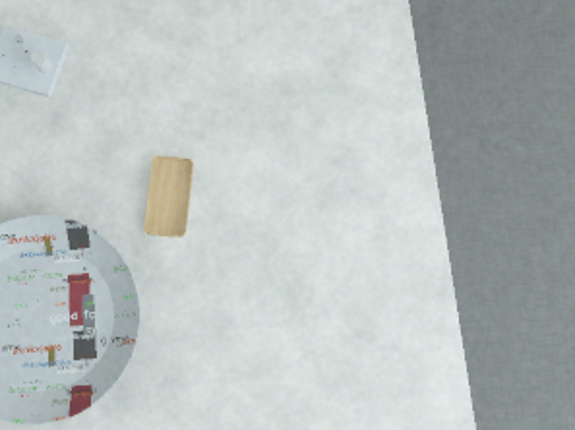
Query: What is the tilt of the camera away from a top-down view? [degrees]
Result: 10
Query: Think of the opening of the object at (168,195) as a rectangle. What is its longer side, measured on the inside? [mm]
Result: 110
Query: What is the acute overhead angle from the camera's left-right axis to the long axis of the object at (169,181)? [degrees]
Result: 85
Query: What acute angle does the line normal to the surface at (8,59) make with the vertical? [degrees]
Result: 1
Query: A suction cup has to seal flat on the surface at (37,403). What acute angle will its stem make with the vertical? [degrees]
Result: 34
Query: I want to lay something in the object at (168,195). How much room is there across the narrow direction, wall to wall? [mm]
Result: 56
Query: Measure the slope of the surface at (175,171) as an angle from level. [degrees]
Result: 1
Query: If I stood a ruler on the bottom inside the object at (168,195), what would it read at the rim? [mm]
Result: 8
